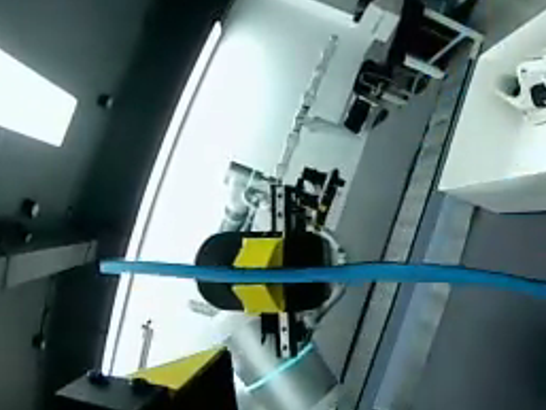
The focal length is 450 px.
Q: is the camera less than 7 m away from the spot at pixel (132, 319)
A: Yes.
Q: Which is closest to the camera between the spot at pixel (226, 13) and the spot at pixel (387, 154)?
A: The spot at pixel (387, 154), it seems.
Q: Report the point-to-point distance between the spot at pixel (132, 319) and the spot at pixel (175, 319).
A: ~0.53 m
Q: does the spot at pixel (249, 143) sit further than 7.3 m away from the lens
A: No.
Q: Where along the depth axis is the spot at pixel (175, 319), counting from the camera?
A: Close to 4.72 m.
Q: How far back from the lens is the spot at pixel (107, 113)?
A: Depth: 4.76 m.
